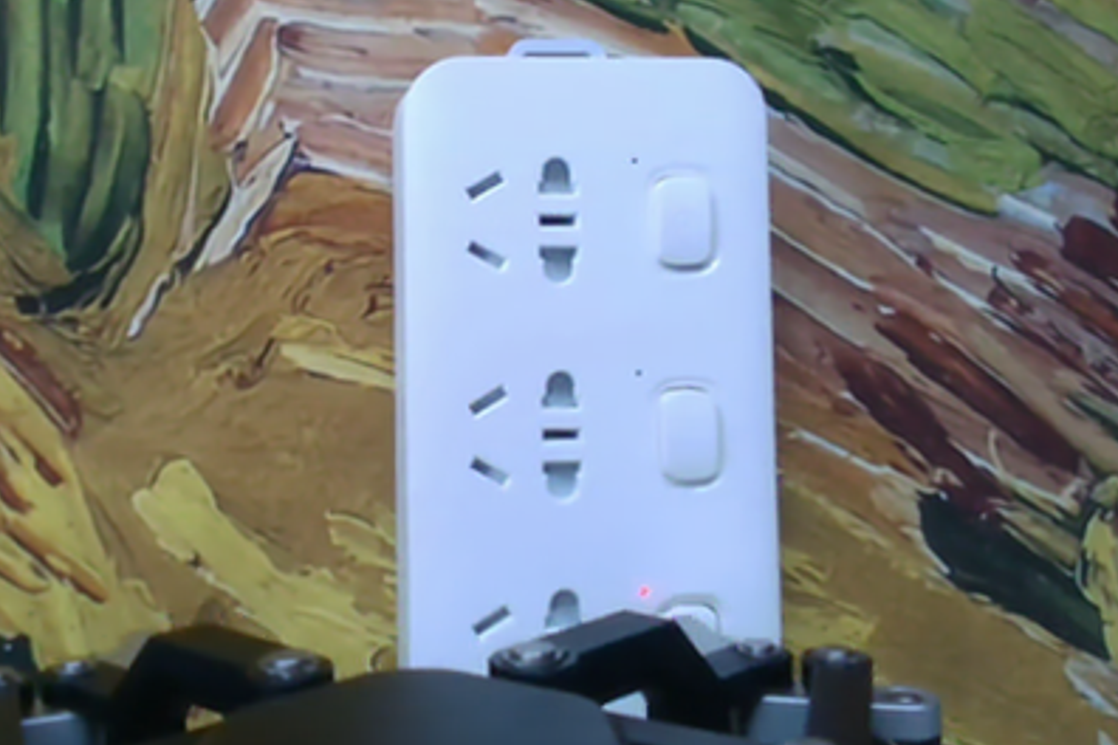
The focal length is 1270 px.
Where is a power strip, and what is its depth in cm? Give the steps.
Pixel: (585, 356)
Endpoints: (396, 357), (772, 350)
Apparent size = sqrt((772 - 396)^2 + (357 - 350)^2) = 376 px
Actual size ≈ 7.3 cm
Distance from the camera = focal length * actual size / apparent size = 1270 * 7.3 / 376 = 24.7 cm
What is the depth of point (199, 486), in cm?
26.3
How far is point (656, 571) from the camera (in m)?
0.244
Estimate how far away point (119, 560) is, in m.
0.261
